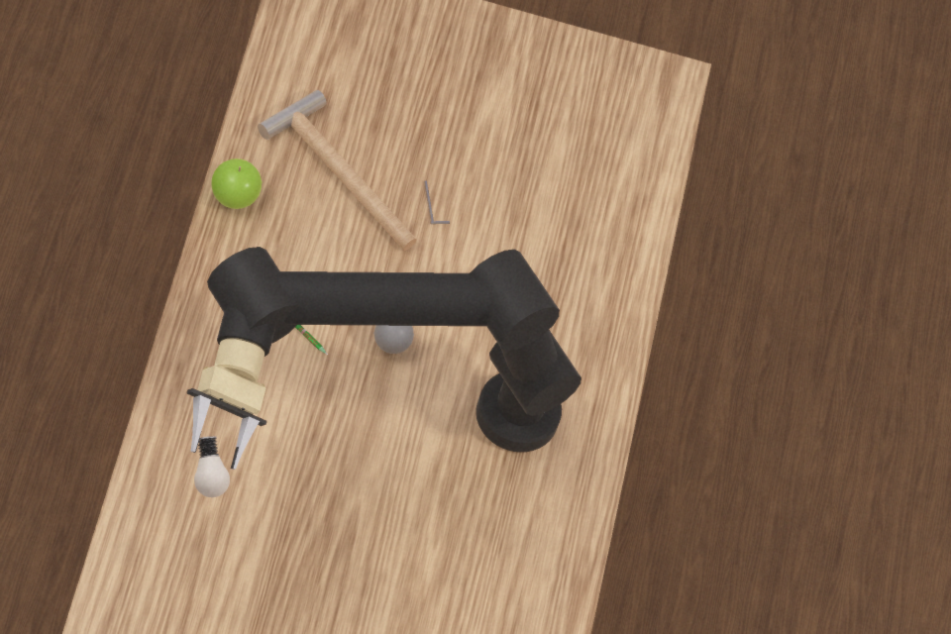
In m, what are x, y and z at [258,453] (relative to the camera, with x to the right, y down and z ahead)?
(-0.303, 0.190, 4.479)

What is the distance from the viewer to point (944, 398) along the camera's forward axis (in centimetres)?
567.5

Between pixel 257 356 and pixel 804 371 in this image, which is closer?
pixel 257 356

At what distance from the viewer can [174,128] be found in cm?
568.3

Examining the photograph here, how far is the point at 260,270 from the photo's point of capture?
13.693 ft

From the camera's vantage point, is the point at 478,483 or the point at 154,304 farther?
the point at 154,304

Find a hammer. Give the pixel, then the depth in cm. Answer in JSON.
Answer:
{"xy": [335, 161], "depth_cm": 472.8}

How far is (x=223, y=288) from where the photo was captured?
13.704 ft

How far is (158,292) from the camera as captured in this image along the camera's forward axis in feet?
18.048

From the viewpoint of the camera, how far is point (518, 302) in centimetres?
417.0

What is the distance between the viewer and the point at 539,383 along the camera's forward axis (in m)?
4.412

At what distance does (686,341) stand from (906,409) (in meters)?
0.405

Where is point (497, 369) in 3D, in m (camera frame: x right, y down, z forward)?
(0.031, 0.074, 4.475)

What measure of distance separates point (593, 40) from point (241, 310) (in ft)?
3.368

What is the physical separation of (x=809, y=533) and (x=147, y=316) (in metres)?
1.188

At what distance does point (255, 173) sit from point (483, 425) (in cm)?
50.0

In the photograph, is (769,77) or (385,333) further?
(769,77)

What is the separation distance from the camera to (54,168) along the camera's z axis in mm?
5595
